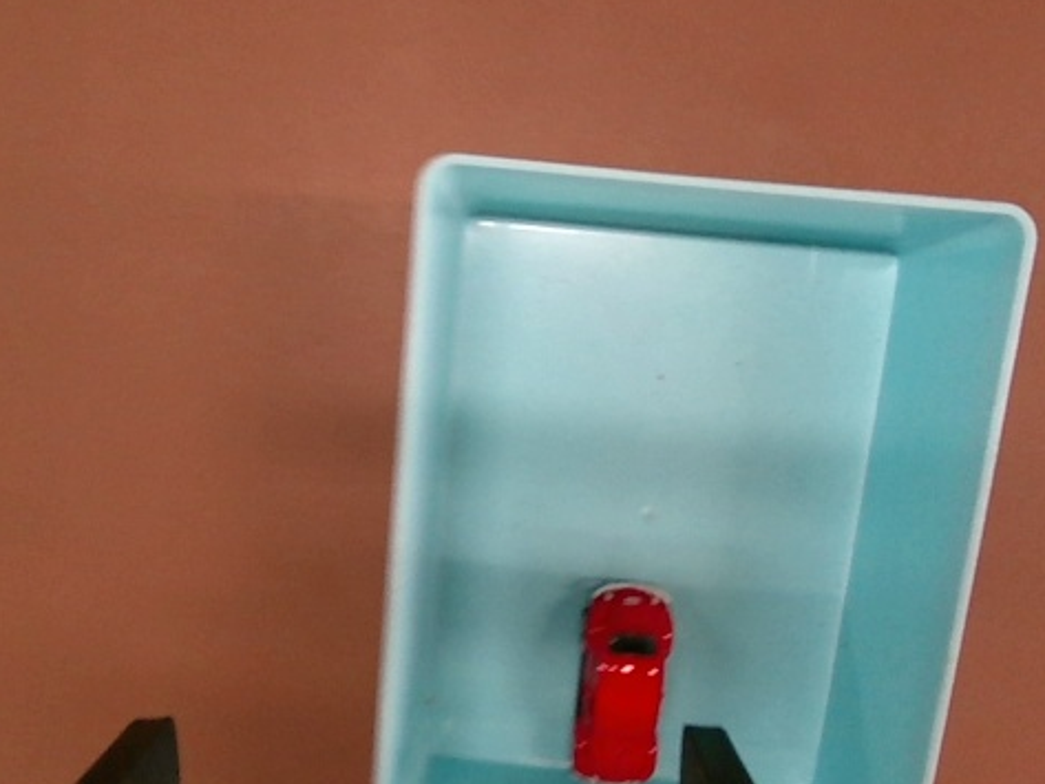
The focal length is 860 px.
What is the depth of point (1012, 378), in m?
0.44
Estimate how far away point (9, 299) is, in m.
0.45
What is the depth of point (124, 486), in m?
0.47
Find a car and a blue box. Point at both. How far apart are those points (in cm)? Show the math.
Car: pixel (628, 632), depth ≈ 43.2 cm
Blue box: pixel (721, 394), depth ≈ 44.5 cm
Difference in the image plane ≈ 13.1 cm
Depth difference = 44.5 - 43.2 = 1.3 cm
Total distance = √(difference in the image plane² + depth difference²) = √(13.1² + 1.3²) = 13.2 cm
